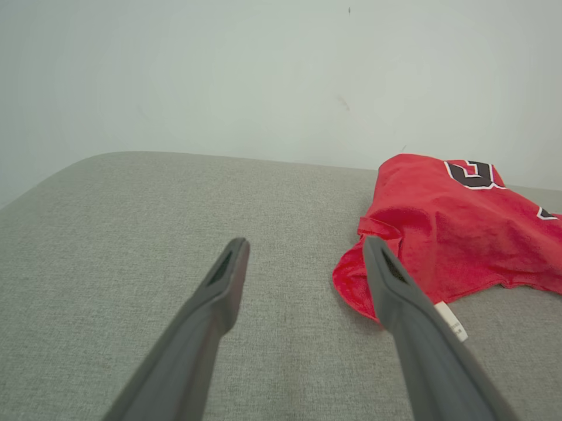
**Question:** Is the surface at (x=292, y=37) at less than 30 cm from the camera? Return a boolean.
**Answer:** false

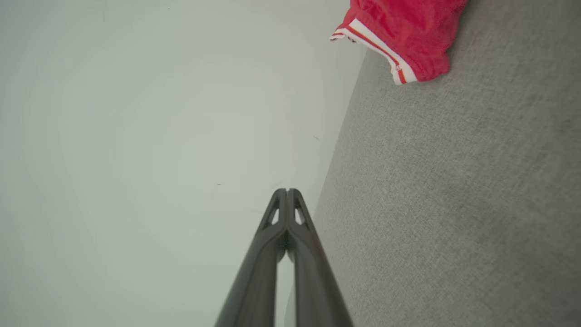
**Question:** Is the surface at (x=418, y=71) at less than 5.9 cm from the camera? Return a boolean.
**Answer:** false

